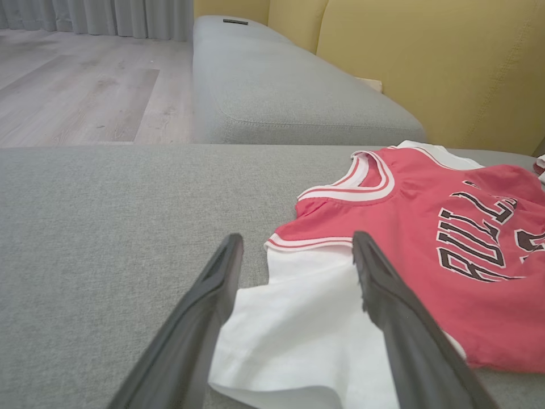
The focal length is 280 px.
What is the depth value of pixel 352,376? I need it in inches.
Approximately 5.5 in.
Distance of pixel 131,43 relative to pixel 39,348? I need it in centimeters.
Approximately 333.2 cm.
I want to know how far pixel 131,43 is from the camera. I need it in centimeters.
About 278.7 cm from the camera.
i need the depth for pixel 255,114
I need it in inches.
Depth: 23.2 in.
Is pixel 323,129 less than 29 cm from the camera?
No.
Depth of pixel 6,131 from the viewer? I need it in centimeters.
Maybe 111.5 cm.
